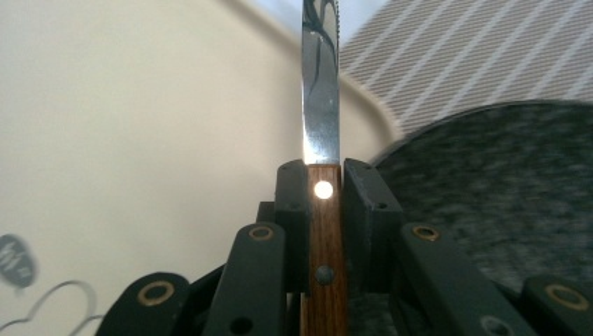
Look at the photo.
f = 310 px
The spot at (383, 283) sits three inches from the camera.
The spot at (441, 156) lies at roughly five inches from the camera.
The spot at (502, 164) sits five inches from the camera.
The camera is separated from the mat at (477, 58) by six inches.
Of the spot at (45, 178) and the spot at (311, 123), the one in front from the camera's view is the spot at (311, 123).
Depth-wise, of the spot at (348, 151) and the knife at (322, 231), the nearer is the knife at (322, 231).
